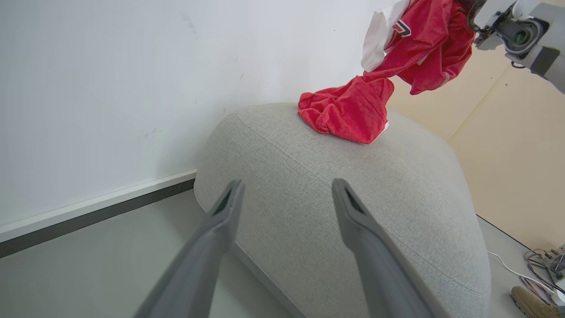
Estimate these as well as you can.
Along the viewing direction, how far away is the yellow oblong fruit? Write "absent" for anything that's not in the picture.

absent

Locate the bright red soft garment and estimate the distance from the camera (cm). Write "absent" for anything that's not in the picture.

[349, 112], 41.8 centimeters

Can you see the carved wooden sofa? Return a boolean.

false

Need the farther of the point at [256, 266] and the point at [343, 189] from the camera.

the point at [256, 266]

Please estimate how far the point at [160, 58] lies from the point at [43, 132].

approximately 22.2 centimeters

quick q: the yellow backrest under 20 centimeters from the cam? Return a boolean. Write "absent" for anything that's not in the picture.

absent

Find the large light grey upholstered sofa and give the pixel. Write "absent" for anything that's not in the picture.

[300, 215]

